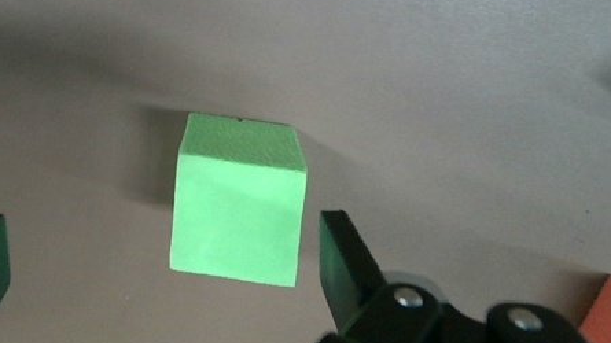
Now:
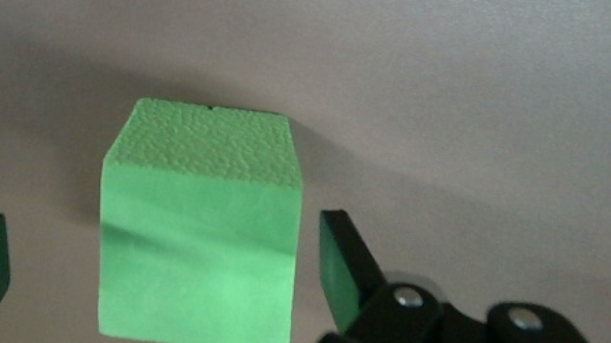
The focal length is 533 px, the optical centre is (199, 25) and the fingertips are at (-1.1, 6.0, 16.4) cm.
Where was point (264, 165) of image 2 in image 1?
[281, 157]
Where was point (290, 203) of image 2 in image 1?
[298, 182]
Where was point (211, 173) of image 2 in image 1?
[249, 162]
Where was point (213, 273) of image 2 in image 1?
[248, 227]
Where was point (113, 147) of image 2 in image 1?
[182, 144]
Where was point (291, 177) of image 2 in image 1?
[299, 165]
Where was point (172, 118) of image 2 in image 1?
[216, 127]
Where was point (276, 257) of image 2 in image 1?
[289, 216]
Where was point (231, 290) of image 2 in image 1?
[259, 238]
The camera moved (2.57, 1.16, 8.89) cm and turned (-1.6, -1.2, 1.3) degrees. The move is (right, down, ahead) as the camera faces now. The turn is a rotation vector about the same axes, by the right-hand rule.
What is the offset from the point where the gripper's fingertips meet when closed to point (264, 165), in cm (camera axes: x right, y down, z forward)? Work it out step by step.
In image 1: (281, 157)
Lens distortion: small
Without the rotation = (281, 157) rotated by (1.6, 1.2, -1.3) degrees = (295, 140)
Parallax in x = 295 - 264 = 31 px
Pixels from centre = 295 - 199 = 96 px
Depth = (focal length · move right - pixels from centre · move ahead) / parallax = (533 · 2.57 - 96 · 8.89) / 31 = (1369.81 - 853.44) / 31 = 516.37 / 31 = 16.7 cm
Right of the camera = (x - centre x) · depth / focal length = (264 - 199) · 16.7 / 533 = 2.0 cm
Down from the camera = (y - centre y) · depth / focal length = (165 - 25) · 16.7 / 533 = 4.4 cm
Offset = (right, down, depth) - fingertips = (2.0, 4.4, 16.7) - (-1.1, 6.0, 16.4) = (3.1, -1.6, 0.3) cm
Between the fingers? maybe
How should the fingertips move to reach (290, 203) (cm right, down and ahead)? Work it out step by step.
In image 1: (298, 182)
Lens distortion: small
Without the rotation = (298, 182) rotated by (1.6, 1.2, -1.3) degrees = (312, 164)
Parallax in y = 164 - 203 = -39 px
Pixels from centre = 164 - 25 = 139 px
Depth = (focal length · move down - pixels from centre · move ahead) / parallax = (533 · 1.16 - 139 · 8.89) / (-39) = (618.28 - 1235.71) / (-39) = -617.43 / (-39) = 15.8 cm
Right of the camera = (x - centre x) · depth / focal length = (290 - 199) · 15.8 / 533 = 2.7 cm
Down from the camera = (y - centre y) · depth / focal length = (203 - 25) · 15.8 / 533 = 5.3 cm
Offset = (right, down, depth) - fingertips = (2.7, 5.3, 15.8) - (-1.1, 6.0, 16.4) = (3.8, -0.7, -0.6) cm
Between the fingers? maybe
